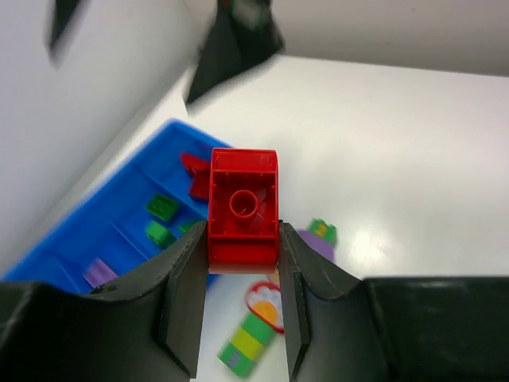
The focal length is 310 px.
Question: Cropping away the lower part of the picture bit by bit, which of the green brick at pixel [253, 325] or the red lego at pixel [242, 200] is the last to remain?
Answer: the red lego

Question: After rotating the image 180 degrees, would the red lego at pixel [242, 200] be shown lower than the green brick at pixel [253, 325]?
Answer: yes

